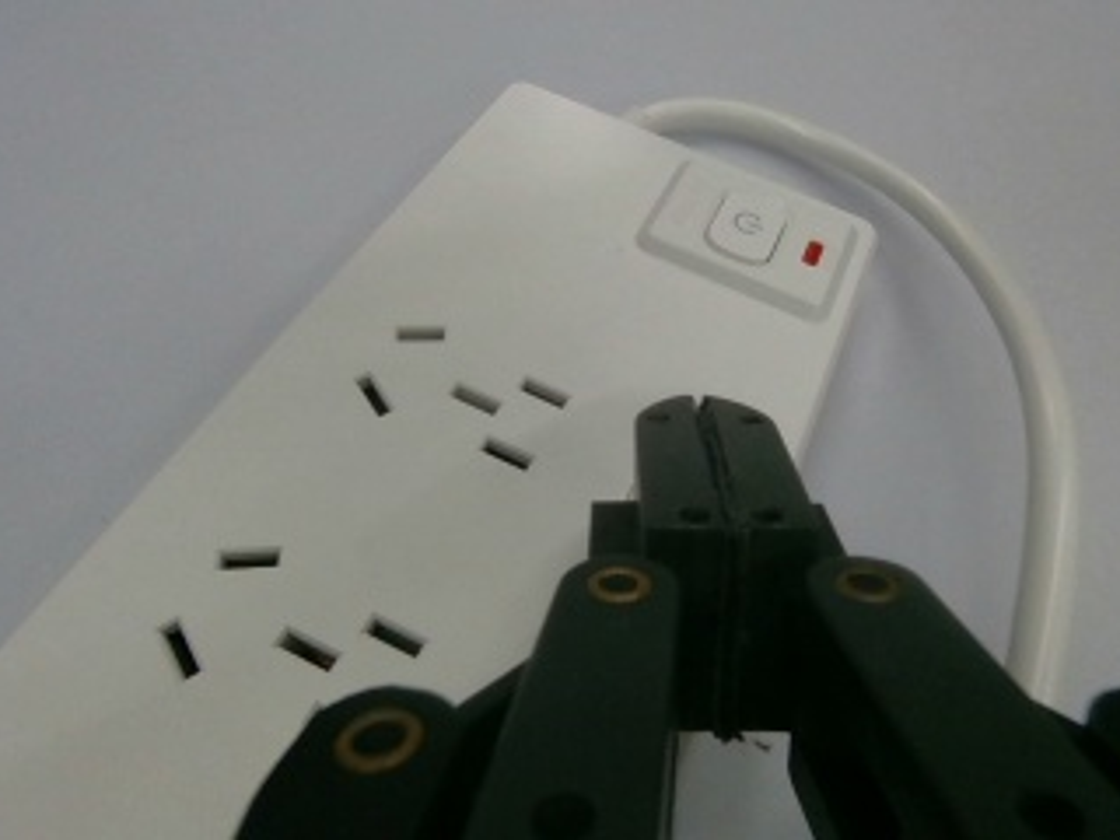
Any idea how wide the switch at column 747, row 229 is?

1.3 cm

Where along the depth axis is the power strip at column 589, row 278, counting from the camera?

13.8 cm

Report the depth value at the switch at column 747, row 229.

14.7 cm

